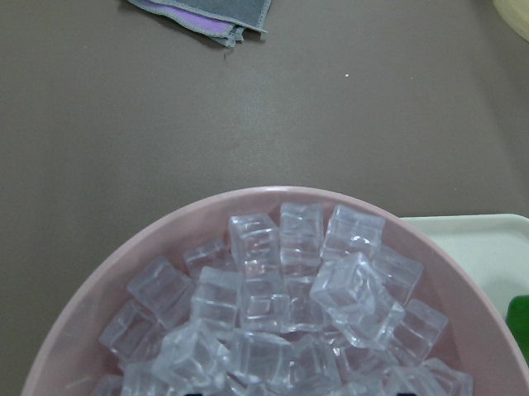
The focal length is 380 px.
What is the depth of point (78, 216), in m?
0.27
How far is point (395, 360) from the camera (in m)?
0.19
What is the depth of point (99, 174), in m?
0.28
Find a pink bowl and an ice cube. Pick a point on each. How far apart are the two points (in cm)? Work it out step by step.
Pink bowl: at (478, 346), depth ≈ 17.8 cm
Ice cube: at (162, 288), depth ≈ 17.9 cm
Offset across the image ≈ 15.0 cm
Depth offset = 17.9 - 17.8 = 0.1 cm
Straight-line distance = sqrt(offset across the image^2 + depth offset^2) = sqrt(15.0^2 + 0.1^2) = 15.0 cm
